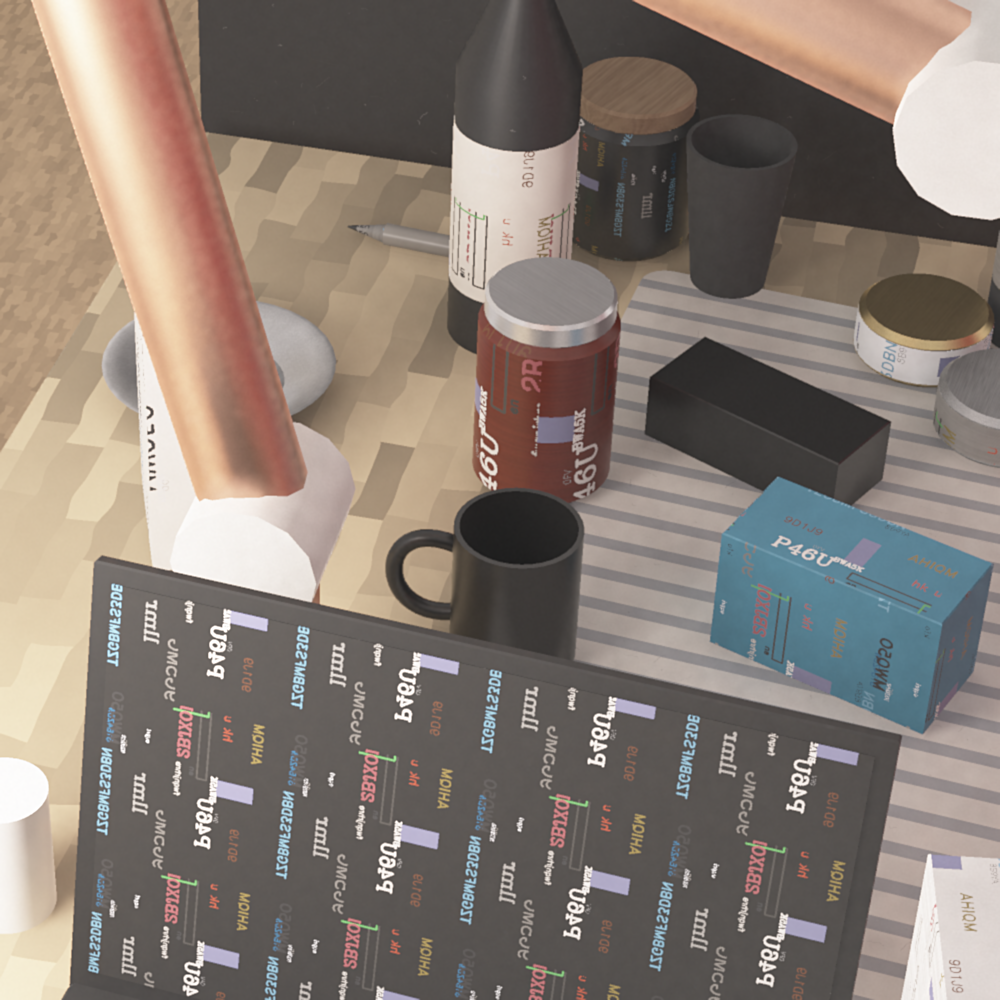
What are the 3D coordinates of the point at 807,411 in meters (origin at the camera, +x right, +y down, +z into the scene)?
(0.180, -0.052, 1.650)

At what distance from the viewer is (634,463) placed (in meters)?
1.68

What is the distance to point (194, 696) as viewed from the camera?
4.071 ft

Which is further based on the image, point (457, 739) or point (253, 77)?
point (253, 77)

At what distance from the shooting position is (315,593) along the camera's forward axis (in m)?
1.38

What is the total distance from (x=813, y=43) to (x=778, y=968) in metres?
0.40

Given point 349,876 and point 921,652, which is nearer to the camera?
point 349,876

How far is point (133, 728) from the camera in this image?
1.26 m

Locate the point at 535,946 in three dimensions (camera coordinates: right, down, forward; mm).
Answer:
(16, 197, 1240)

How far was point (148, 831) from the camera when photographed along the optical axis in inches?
50.15

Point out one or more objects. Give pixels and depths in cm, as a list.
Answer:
- cup (735,200): 176.9 cm

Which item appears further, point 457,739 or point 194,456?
point 194,456

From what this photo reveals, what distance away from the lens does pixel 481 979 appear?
1254 millimetres

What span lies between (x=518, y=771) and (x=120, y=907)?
0.21 m

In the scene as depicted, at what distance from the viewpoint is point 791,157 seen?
1.77 metres

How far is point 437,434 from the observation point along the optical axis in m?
1.70

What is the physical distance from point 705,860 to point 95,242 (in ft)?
7.71

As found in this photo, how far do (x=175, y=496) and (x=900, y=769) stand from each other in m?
0.42
